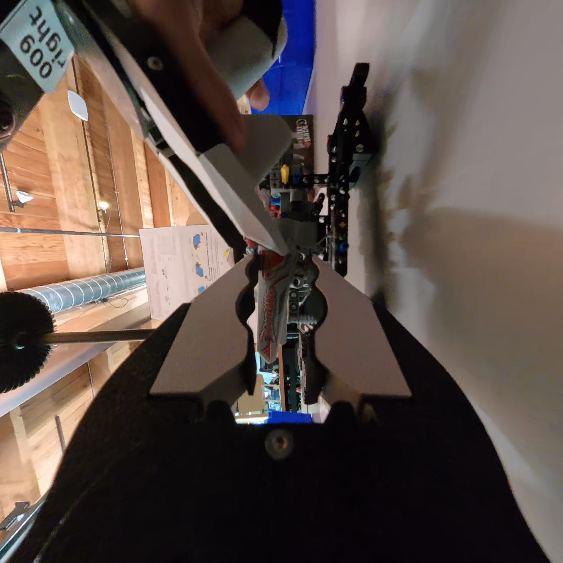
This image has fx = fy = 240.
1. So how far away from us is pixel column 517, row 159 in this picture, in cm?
7.0 cm
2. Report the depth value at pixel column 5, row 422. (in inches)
83.1 in
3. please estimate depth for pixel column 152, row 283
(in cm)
72.4 cm
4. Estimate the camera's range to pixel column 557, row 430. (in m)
0.063 m
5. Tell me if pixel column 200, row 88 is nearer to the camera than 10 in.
yep
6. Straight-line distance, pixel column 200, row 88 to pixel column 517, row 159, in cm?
12.7 cm
